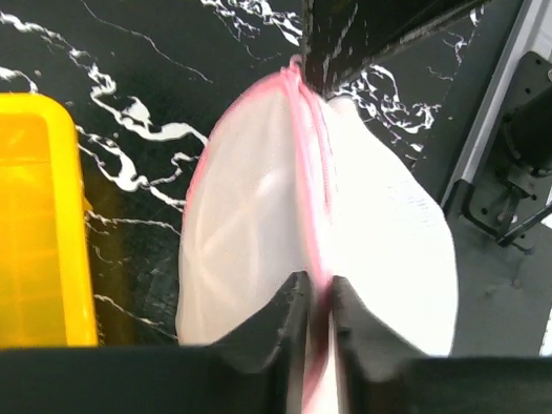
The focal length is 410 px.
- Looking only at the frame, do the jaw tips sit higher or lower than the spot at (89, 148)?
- lower
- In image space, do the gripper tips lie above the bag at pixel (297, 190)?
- no
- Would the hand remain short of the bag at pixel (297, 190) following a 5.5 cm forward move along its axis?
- no
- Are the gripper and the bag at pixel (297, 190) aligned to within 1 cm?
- no
